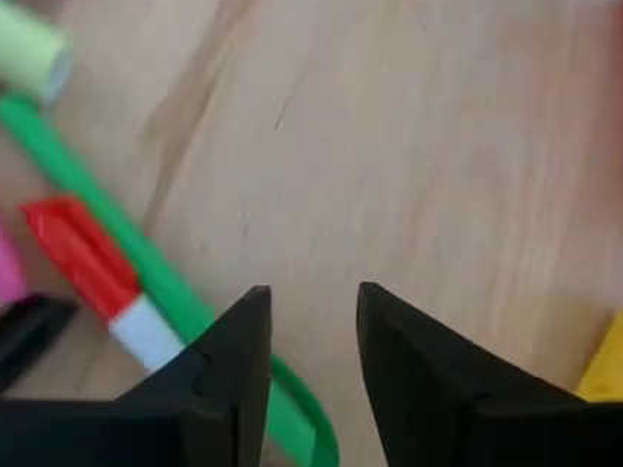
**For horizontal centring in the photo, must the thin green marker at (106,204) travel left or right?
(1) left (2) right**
(2) right

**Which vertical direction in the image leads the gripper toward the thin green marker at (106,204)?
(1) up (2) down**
(1) up

